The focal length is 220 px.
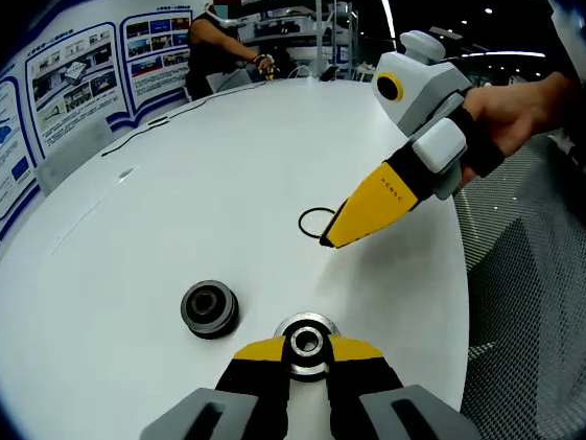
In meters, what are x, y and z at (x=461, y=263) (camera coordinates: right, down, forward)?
(0.163, 0.040, 0.166)

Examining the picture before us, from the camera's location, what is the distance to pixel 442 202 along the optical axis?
238mm

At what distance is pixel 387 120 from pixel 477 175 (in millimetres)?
426

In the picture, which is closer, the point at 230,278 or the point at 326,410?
the point at 326,410

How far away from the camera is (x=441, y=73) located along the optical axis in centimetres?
10.8

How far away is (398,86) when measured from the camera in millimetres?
138

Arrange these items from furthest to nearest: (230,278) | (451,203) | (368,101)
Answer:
(368,101) → (451,203) → (230,278)

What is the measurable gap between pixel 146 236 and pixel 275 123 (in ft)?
1.239

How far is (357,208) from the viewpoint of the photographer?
121 mm

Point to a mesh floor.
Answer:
(526, 294)

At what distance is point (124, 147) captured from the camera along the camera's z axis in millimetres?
568

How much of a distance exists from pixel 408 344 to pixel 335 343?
0.072m

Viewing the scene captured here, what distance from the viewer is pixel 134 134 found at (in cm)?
69.7

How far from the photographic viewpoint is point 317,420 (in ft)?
0.299

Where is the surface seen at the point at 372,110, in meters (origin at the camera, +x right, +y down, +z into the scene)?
(0.233, -0.334, 0.578)

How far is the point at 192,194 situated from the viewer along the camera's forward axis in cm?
27.9

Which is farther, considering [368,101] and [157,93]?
[157,93]

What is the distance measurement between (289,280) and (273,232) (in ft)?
0.191
